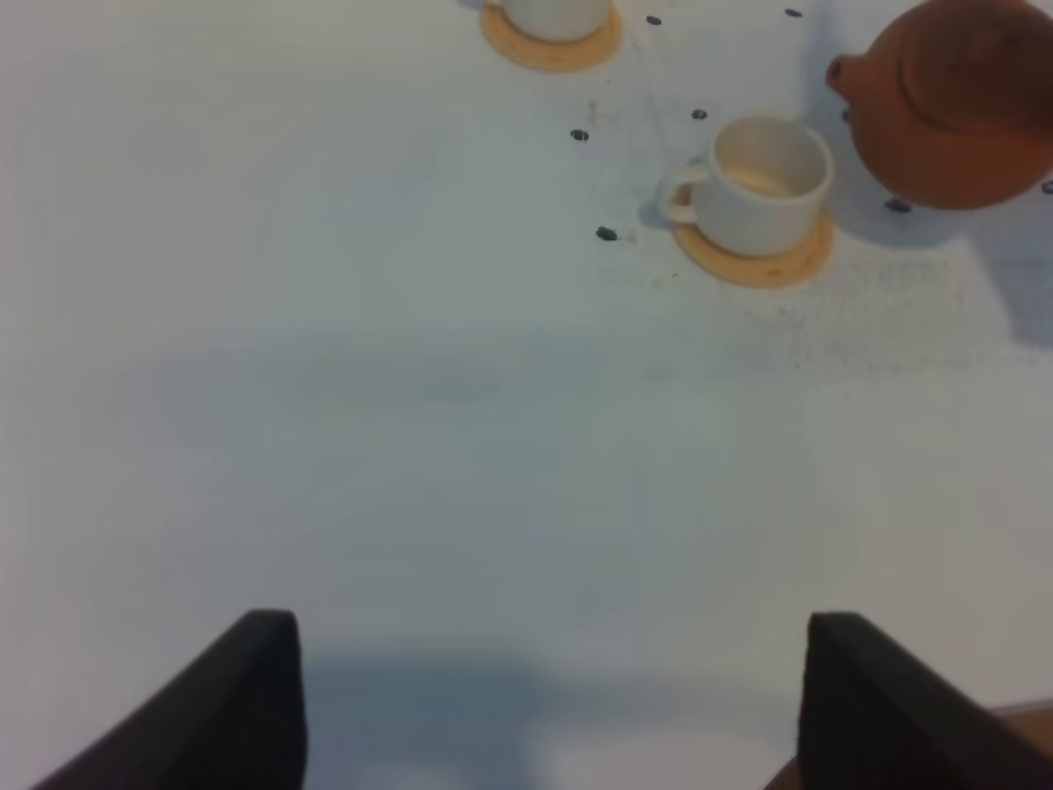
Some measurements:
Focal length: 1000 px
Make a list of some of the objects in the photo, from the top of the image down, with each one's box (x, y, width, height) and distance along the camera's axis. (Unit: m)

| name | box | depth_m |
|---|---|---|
| brown clay teapot | [826, 0, 227, 209] | 0.370 |
| round wooden coaster | [480, 3, 142, 69] | 0.497 |
| white cup | [660, 115, 174, 142] | 0.436 |
| round wooden coaster | [673, 212, 161, 76] | 0.434 |

